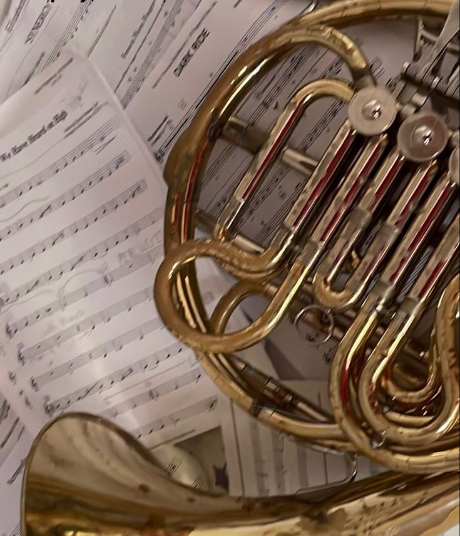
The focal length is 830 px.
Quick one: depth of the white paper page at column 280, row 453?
The camera is 0.697 m from the white paper page at column 280, row 453.
